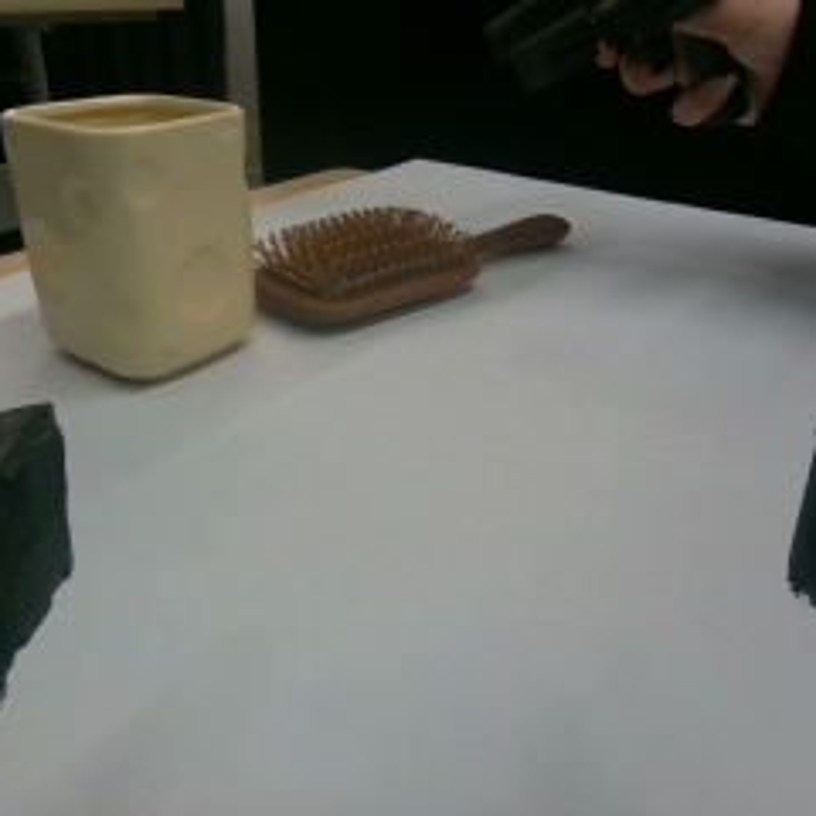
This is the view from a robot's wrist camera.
(1) Planning a pinch grasp: is the cup near (127, 161) narrower than the 0.07 m finger gap?
Solution: no
(2) Please compute the straight-line distance between the hairbrush near (351, 263) and the brush handle near (532, 232).
Solution: 0.159 m
(3) Is it the hairbrush near (351, 263) or the brush handle near (532, 232) that's closer to the camera?
Solution: the hairbrush
